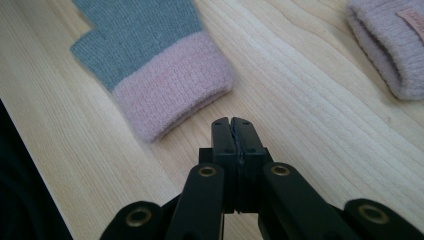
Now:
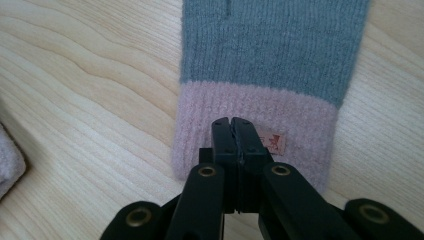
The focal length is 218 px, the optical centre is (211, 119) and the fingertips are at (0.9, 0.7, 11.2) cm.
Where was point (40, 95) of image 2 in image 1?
[244, 32]
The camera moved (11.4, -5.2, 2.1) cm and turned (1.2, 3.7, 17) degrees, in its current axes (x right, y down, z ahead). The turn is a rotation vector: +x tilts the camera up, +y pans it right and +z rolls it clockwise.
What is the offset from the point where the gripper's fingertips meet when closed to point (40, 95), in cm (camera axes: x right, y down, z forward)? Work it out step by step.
Same point in image 1: (244, 32)
Lens distortion: small
With the camera's turn undone = (244, 32) rotated by (-1.2, -3.7, -17) degrees = (204, 34)
Parallax in x = 204 - 40 = 164 px
Pixels from centre = 204 - 211 = -7 px
Depth = (focal length * move right - pixels from centre * move ahead) / parallax = (218 * 11.4 - (-7) * 2.1) / 164 = (2485.2 - (-14.7)) / 164 = 2499.9 / 164 = 15.2 cm
Right of the camera: about -12.1 cm
Down from the camera: about -1.7 cm
Offset = (right, down, depth) - fingertips = (-12.1, -1.7, 15.2) - (0.9, 0.7, 11.2) = (-13.0, -2.4, 4.0) cm
Is that point where the fingertips would close? no
